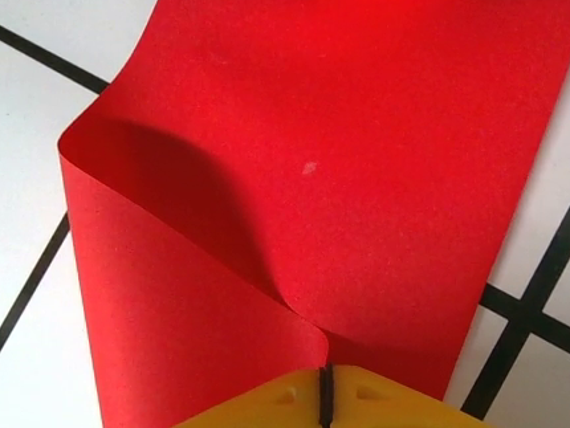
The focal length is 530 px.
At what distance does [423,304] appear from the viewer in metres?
0.092

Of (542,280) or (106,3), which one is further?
(106,3)

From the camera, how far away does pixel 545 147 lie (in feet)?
0.298

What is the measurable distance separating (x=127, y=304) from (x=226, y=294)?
21mm

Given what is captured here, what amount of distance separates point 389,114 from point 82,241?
70 mm

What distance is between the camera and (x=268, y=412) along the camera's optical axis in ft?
0.246

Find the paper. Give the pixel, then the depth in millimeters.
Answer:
(357, 147), 104 millimeters

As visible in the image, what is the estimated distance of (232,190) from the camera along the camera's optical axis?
0.112 m

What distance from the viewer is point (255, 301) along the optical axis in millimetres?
104

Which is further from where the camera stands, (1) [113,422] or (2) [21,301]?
(2) [21,301]

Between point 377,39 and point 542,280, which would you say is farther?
point 377,39

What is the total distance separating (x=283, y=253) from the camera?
0.105 meters

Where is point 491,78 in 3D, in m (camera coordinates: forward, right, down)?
(0.096, 0.039, -0.026)

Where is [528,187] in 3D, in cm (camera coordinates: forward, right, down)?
(9.1, 4.3, -0.5)

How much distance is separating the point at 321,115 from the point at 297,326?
4.3 cm

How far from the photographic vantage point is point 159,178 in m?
0.117

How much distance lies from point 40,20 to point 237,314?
0.106 meters

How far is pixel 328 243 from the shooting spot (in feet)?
0.333
